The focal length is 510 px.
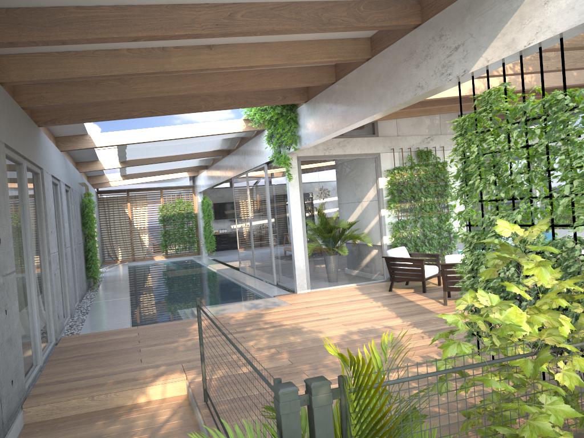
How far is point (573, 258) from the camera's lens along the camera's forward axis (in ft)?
12.2

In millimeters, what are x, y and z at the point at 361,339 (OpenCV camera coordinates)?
(835, 1442, 6045)

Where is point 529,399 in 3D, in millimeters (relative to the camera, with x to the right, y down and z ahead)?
(1382, 1050, 2942)

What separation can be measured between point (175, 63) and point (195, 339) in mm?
3512

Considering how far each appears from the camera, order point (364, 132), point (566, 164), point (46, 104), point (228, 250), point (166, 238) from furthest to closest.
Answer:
point (228, 250)
point (166, 238)
point (364, 132)
point (46, 104)
point (566, 164)

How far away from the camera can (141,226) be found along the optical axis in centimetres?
2241

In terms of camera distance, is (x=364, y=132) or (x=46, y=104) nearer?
(x=46, y=104)

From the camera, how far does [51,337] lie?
7097mm

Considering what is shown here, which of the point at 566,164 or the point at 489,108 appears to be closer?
the point at 566,164

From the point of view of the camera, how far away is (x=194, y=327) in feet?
24.5

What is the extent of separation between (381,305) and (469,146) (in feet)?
12.3

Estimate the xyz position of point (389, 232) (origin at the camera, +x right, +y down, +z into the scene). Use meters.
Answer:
(2.03, 0.29, 10.47)

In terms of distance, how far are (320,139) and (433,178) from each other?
3690 mm

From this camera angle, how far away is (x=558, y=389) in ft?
7.33

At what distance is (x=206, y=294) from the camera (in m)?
11.2

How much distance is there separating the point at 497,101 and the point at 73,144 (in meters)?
8.10

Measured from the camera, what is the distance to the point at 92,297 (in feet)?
37.6

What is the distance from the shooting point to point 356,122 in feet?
22.2

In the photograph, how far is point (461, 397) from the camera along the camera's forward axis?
4.05 meters

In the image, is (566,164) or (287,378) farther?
(287,378)

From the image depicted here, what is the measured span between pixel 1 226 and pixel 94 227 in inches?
365

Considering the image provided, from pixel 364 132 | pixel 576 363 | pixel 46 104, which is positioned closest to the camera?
pixel 576 363

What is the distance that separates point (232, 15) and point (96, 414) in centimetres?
392
